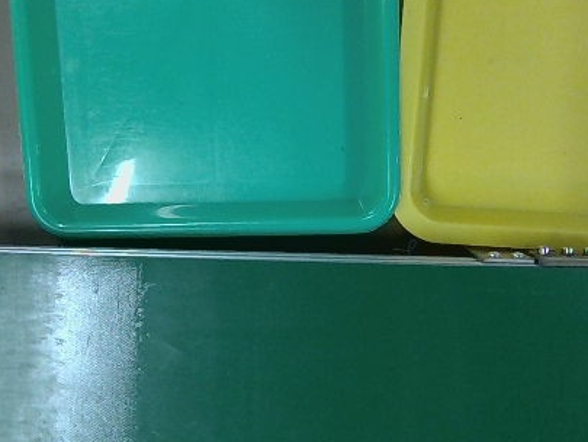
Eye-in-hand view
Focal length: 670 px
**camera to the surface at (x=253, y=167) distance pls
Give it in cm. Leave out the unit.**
47.9

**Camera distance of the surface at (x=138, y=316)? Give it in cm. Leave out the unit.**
42.6

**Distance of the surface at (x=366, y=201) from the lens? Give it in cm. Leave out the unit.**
46.0

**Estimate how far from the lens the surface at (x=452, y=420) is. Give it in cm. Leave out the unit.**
42.5

